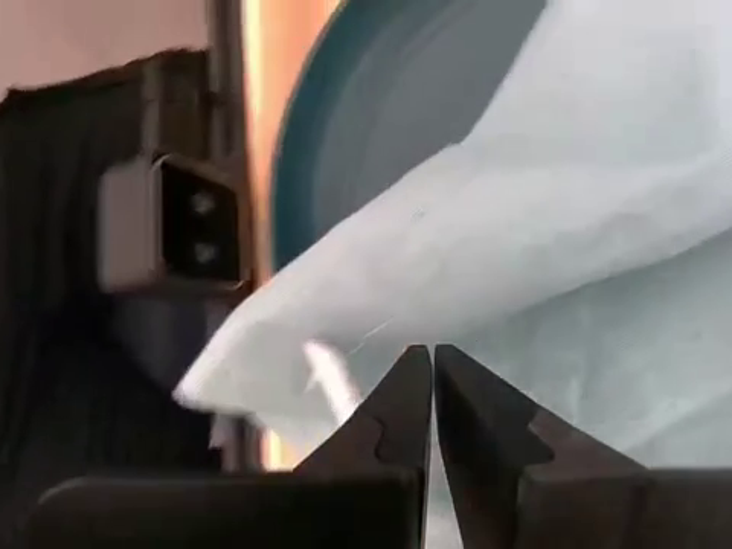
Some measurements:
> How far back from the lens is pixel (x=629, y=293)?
14.2 cm
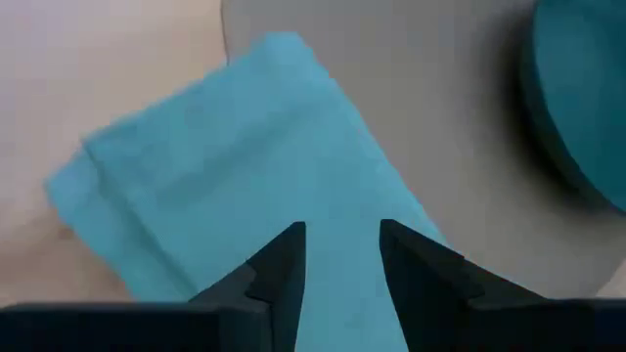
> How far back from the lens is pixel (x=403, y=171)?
18.9 cm
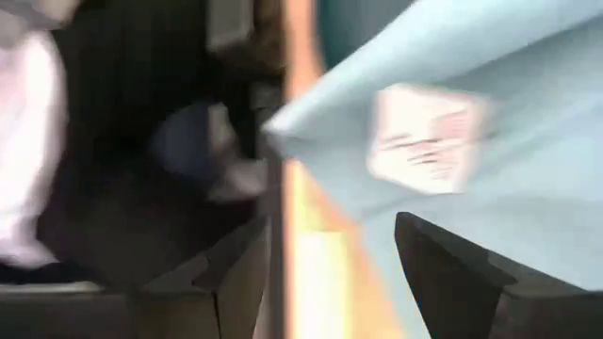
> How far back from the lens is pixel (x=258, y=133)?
21.3 cm
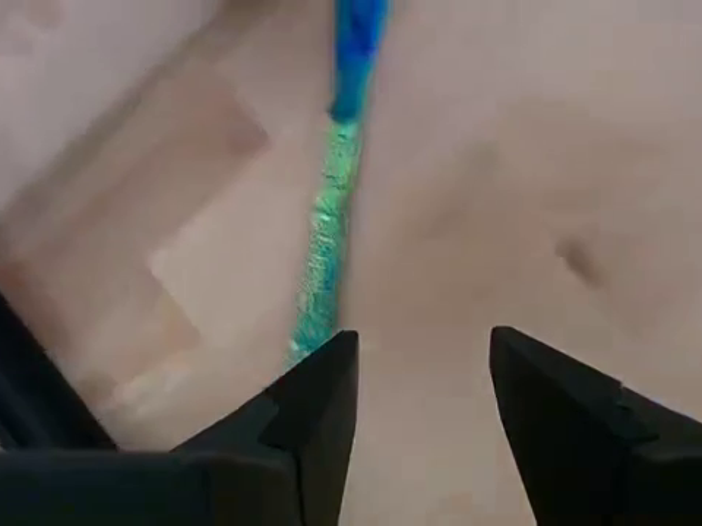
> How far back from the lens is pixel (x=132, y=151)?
18.1 cm
